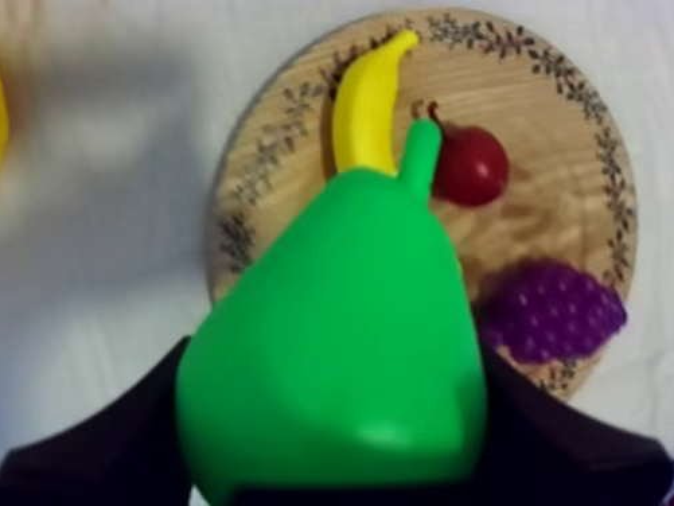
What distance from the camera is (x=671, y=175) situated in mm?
401

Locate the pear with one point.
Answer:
(339, 351)

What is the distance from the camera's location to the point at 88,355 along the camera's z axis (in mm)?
324

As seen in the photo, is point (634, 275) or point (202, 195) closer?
point (202, 195)

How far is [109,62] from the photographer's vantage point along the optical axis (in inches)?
11.82

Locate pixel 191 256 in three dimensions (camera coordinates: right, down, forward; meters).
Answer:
(-0.094, 0.002, 0.330)

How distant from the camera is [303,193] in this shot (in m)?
0.334

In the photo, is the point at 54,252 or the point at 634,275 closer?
the point at 54,252

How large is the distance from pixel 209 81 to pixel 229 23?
4.2cm

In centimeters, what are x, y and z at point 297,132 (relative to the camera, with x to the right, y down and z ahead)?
(-2.5, -7.7, 32.5)

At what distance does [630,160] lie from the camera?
1.277ft

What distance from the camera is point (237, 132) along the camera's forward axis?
0.317 m

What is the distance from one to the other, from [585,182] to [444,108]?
13.6 centimetres

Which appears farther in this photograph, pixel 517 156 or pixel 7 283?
pixel 517 156

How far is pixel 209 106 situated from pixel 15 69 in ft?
0.467

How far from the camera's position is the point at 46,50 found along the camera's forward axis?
0.950 ft

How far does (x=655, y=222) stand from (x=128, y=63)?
17.47 inches

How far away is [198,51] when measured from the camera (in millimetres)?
311
